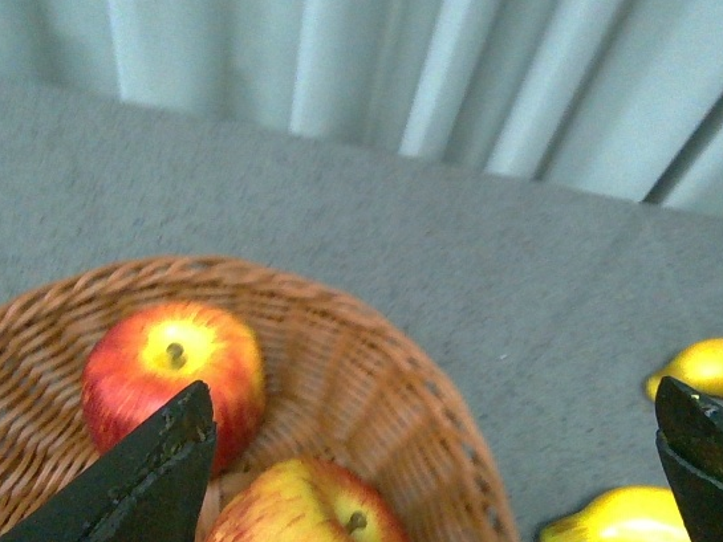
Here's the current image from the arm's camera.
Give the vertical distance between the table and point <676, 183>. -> About 1.5 centimeters
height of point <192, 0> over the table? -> About 8.4 centimeters
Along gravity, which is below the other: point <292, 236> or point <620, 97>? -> Point <292, 236>
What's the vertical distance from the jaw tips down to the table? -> About 17.5 centimeters
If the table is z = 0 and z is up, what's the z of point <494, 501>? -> About 6.7 centimeters
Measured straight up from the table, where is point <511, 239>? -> About 0.0 centimeters
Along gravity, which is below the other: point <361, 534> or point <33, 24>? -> Point <33, 24>
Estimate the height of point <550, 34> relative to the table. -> About 12.0 centimeters
